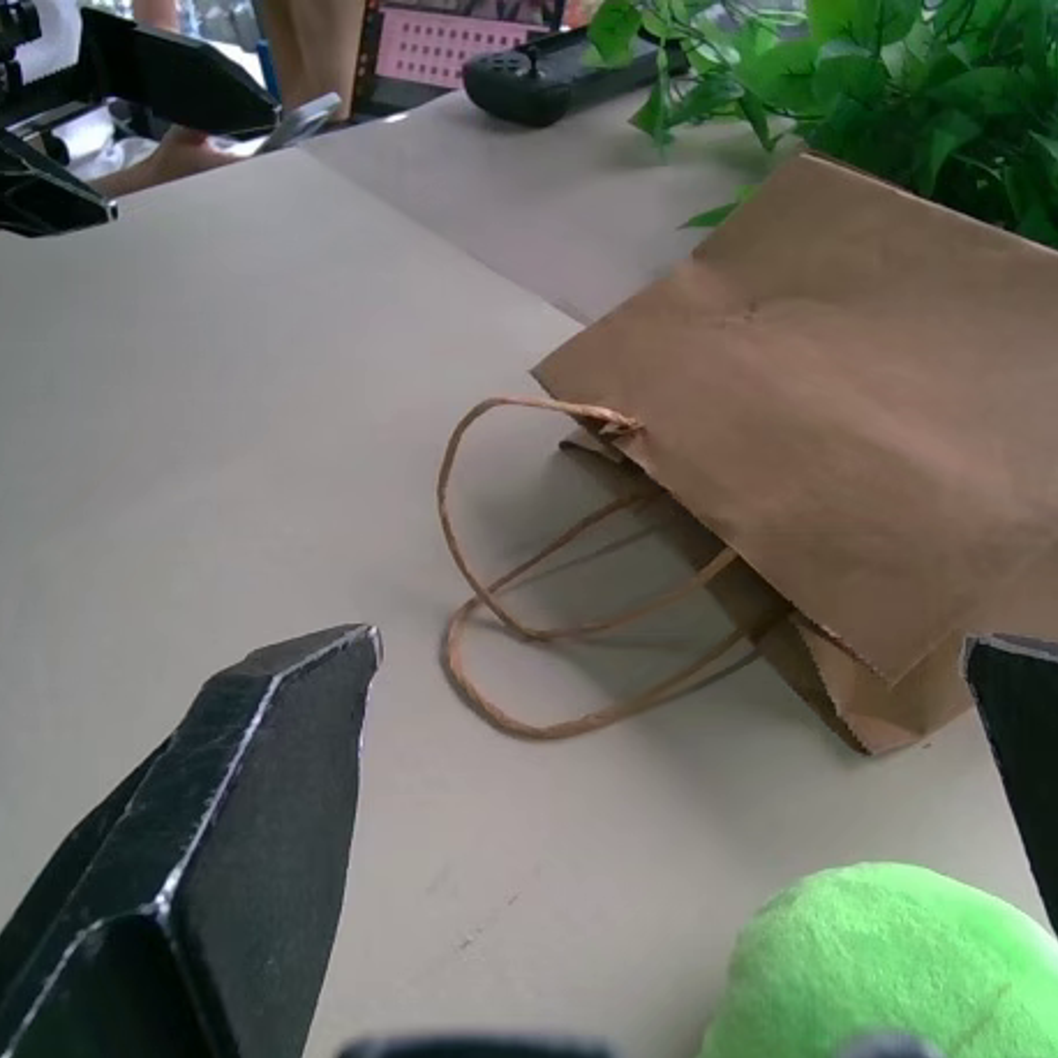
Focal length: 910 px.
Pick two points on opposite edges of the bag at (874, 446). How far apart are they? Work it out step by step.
Real size: about 17.2 cm
Endpoints: (785, 675), (965, 217)
Size in pixels = sqrt((965 - 785)^2 + (675 - 217)^2) = 492 px
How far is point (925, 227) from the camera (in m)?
0.324
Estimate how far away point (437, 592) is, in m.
0.338
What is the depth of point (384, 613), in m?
0.332
